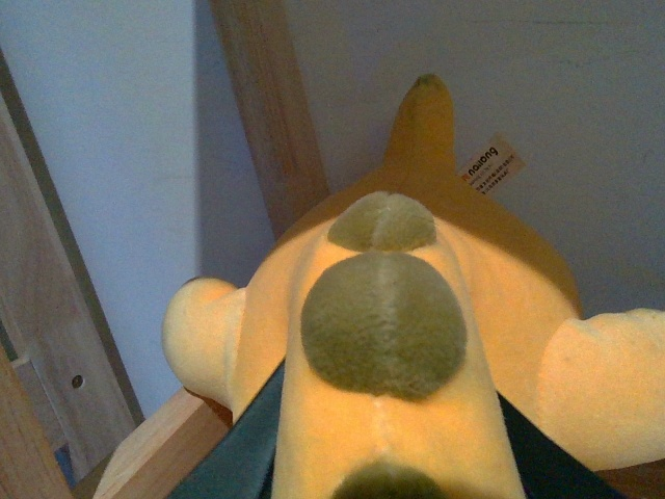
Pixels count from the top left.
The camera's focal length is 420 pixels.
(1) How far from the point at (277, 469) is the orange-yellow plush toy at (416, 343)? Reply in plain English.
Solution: About 2.9 cm.
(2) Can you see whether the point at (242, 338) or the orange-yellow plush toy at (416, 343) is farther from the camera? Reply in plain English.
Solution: The point at (242, 338), it's more distant.
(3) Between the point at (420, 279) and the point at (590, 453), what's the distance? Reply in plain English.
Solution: My estimate is 7.7 cm.
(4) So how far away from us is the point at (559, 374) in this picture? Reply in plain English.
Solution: 10.7 cm, roughly.
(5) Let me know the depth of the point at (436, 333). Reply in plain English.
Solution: Approximately 6.4 cm.
